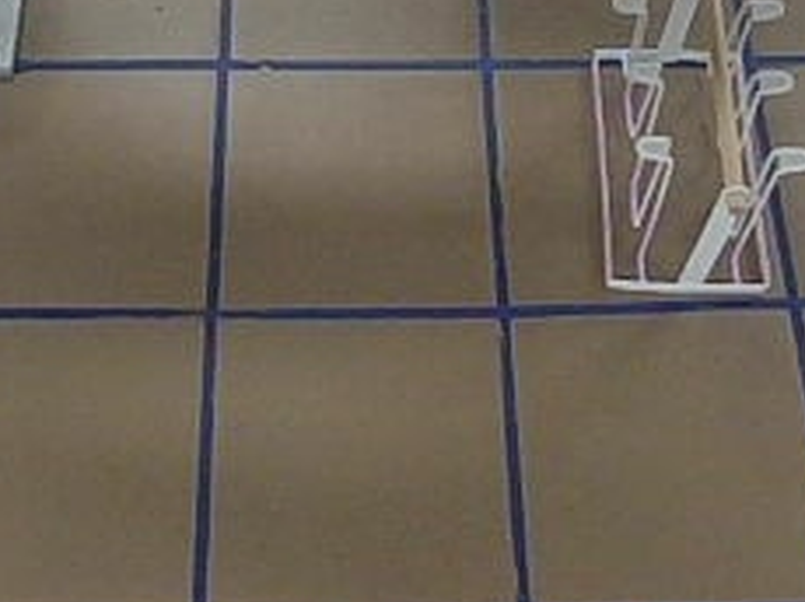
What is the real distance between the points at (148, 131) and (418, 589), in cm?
45.2
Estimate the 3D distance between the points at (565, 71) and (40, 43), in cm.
48.4
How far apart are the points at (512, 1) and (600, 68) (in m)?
0.107
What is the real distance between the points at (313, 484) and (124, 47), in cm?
44.0
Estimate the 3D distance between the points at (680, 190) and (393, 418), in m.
0.321
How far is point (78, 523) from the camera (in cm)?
98.1
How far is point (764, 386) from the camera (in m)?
1.027
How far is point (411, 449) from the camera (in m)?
1.007
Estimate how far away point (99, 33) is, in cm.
120.2
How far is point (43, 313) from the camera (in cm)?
106.6
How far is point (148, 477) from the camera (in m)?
1.002
